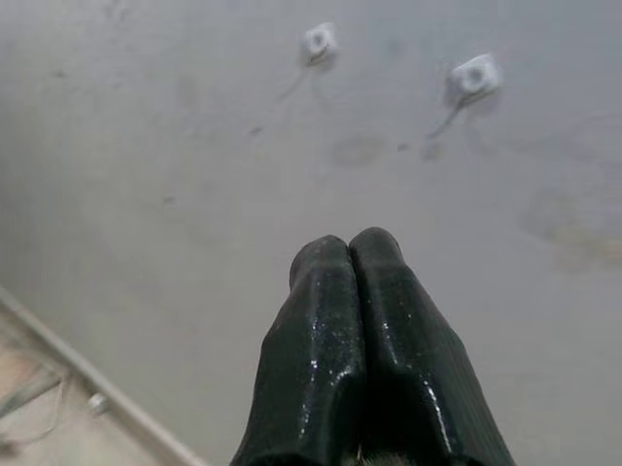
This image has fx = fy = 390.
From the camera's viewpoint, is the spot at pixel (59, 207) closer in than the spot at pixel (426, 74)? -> no
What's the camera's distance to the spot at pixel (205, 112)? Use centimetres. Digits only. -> 67.2
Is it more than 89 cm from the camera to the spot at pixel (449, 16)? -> no
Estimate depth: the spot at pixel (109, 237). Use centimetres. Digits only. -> 89.3
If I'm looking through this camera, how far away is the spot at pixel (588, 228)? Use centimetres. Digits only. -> 40.8
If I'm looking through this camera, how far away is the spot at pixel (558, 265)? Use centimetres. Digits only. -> 42.8
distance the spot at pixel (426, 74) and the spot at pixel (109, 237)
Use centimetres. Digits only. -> 76.1
